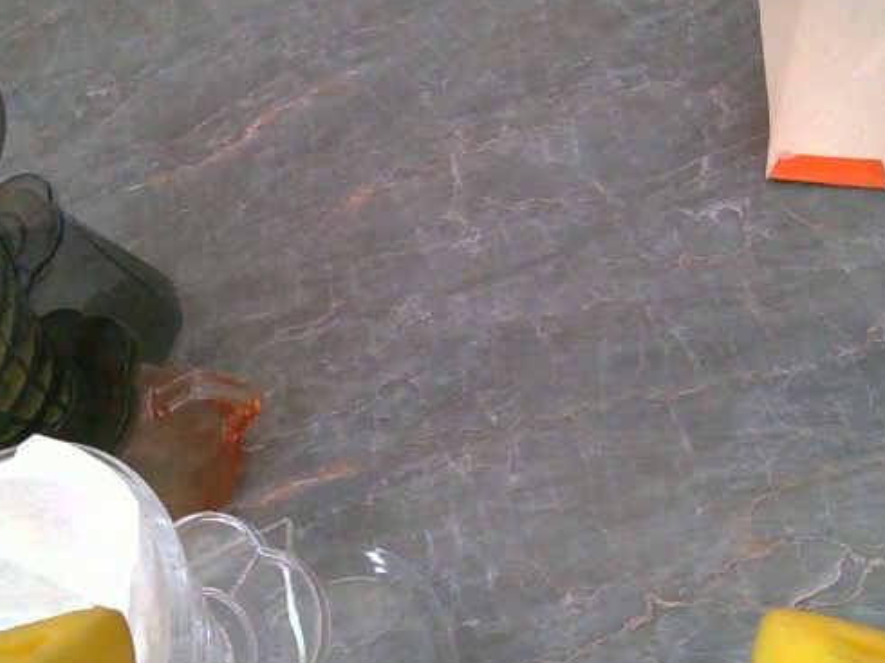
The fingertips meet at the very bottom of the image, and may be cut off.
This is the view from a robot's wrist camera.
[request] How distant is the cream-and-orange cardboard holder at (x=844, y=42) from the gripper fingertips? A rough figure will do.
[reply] 39 cm
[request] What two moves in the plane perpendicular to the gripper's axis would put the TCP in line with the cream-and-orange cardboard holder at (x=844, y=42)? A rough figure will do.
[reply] right by 21 cm and up by 7 cm
